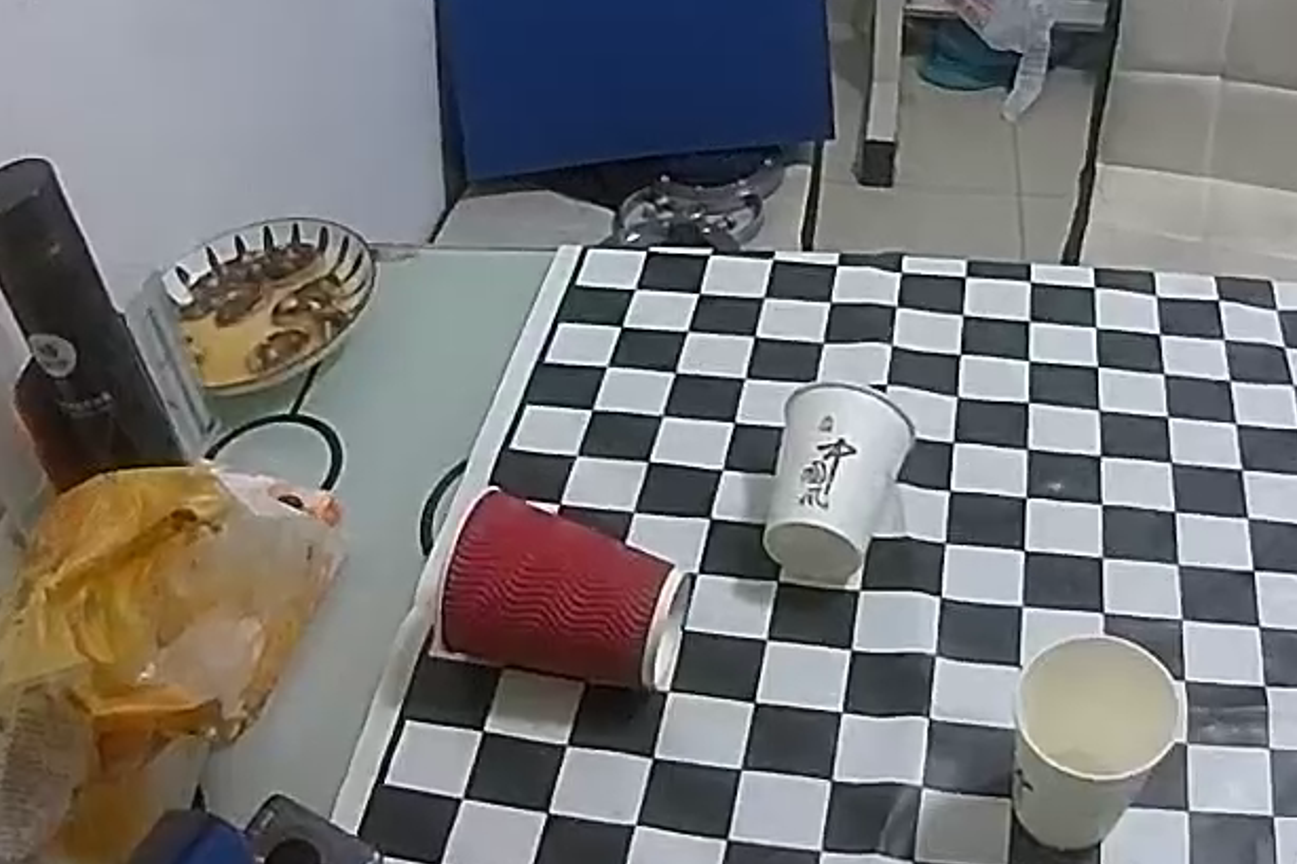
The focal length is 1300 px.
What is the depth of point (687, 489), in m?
0.760
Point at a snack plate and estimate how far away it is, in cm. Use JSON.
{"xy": [271, 301], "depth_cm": 87.5}
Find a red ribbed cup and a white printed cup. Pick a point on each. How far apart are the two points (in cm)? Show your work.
Red ribbed cup: at (552, 596), depth ≈ 62.2 cm
White printed cup: at (837, 480), depth ≈ 68.3 cm
Offset across the image ≈ 15.1 cm
Depth offset = 68.3 - 62.2 = 6.1 cm
Total distance = √(offset across the image² + depth offset²) = √(15.1² + 6.1²) = 16.3 cm
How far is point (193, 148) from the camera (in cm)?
92.5
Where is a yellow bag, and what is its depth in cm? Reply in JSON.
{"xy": [129, 660], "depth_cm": 46.1}
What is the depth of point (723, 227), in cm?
143.2
